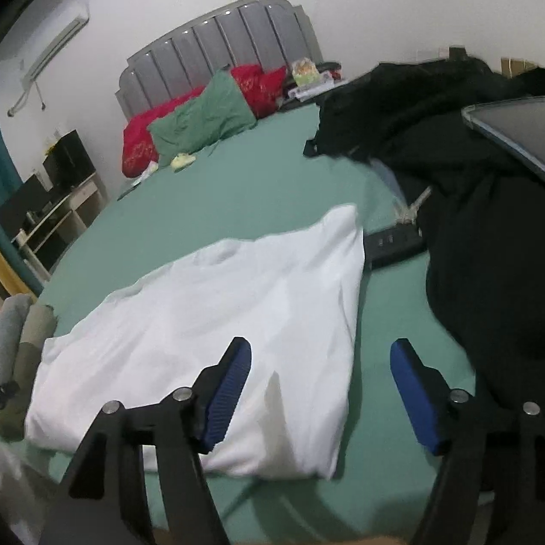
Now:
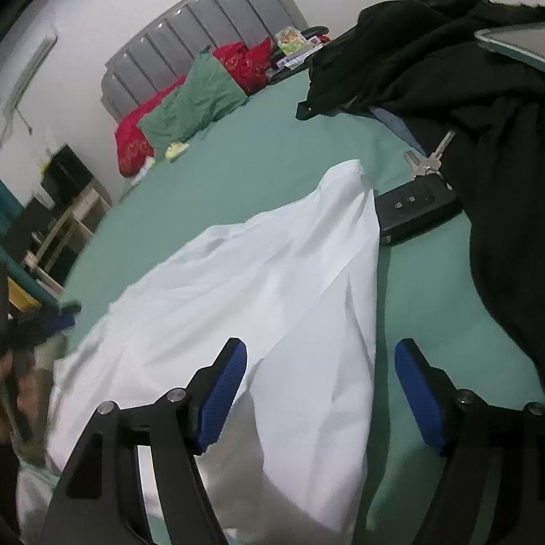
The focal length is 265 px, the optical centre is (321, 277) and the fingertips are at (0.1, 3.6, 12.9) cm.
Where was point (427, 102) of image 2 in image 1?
[415, 162]
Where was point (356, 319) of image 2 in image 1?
[344, 321]
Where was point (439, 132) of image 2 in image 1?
[420, 187]
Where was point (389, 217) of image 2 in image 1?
[372, 250]
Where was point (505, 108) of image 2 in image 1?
[473, 175]
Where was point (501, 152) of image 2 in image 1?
[461, 210]
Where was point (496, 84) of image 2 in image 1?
[471, 155]
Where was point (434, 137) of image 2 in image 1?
[416, 190]
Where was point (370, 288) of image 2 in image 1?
[355, 300]
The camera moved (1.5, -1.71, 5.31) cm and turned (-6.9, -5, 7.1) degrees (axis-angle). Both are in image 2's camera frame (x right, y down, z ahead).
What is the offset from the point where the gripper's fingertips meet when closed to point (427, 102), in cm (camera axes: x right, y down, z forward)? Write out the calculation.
In image 1: (415, 162)
Lens distortion: too large to triangulate
Depth by eye ≈ 18.6 cm
Right of the camera ≈ 9.5 cm
Down from the camera ≈ -15.7 cm
Offset = (right, down, depth) − fingertips = (9.5, -15.7, 18.6) − (0.1, 3.6, 12.9) = (9.4, -19.3, 5.7) cm
If I closed now, would that point be between the fingertips? no
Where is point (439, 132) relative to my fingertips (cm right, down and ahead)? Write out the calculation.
In image 1: (420, 187)
Lens distortion: too large to triangulate
Depth by eye ≈ 18.5 cm
Right of the camera ≈ 10.0 cm
Down from the camera ≈ -12.3 cm
Offset = (right, down, depth) − fingertips = (10.0, -12.3, 18.5) − (0.1, 3.6, 12.9) = (9.9, -15.9, 5.6) cm
If I closed now, would that point be between the fingertips? no
